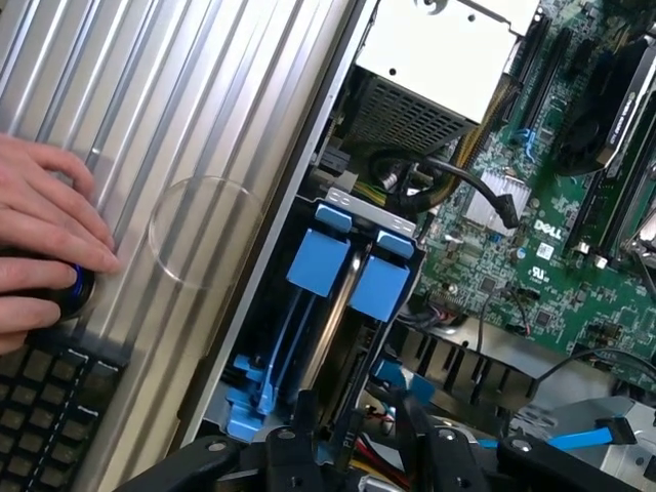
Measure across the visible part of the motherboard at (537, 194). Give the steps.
True size ≈ 24.6 cm
Edge pixels: (537, 50), (537, 342)
Size in the image = 342 - 50 = 292 px
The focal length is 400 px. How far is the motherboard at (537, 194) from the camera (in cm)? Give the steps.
Depth = focal length · true size / size in the image = 400 · 24.6 / 292 = 33.7 cm
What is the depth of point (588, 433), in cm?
23.1
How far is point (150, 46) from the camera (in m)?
0.326
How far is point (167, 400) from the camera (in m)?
0.342
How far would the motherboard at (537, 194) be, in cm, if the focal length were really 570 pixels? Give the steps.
Depth = focal length · true size / size in the image = 570 · 24.6 / 292 = 48.0 cm
